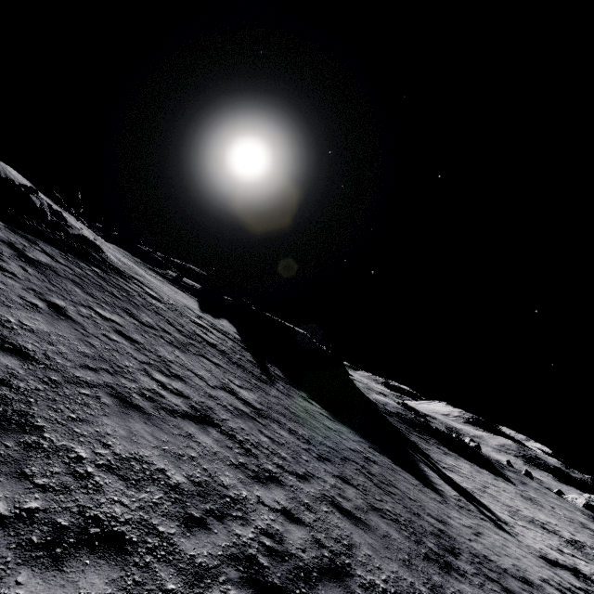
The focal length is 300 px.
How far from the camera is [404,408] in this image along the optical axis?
5775cm

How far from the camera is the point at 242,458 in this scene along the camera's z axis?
694cm

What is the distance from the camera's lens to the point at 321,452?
420 inches

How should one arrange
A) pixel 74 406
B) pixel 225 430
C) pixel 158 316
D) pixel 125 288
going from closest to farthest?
pixel 74 406
pixel 225 430
pixel 158 316
pixel 125 288

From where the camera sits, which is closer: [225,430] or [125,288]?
[225,430]

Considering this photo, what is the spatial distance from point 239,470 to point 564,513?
51.6 metres

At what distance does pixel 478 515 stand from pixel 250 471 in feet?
53.1

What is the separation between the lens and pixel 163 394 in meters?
7.48

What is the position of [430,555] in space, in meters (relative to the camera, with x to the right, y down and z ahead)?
(3.63, 7.05, 8.10)

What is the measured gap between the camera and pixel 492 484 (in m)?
31.1

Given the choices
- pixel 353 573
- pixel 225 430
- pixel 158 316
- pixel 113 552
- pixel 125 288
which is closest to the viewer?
pixel 113 552

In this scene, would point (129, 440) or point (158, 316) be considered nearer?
point (129, 440)

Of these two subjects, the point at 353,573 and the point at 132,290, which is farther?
the point at 132,290

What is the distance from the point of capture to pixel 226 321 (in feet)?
96.0

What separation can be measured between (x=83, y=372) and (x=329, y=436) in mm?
10226

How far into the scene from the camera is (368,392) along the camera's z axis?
58.5 metres

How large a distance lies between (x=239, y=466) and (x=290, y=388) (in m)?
11.7

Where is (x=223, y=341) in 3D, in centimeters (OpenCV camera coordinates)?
(-472, 282, 1898)

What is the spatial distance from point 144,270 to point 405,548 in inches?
1135

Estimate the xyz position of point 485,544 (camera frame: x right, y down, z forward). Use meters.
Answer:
(7.57, 9.91, 11.90)

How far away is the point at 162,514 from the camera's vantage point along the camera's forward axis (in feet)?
13.7

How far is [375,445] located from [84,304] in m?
16.3

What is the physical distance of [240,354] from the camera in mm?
18547
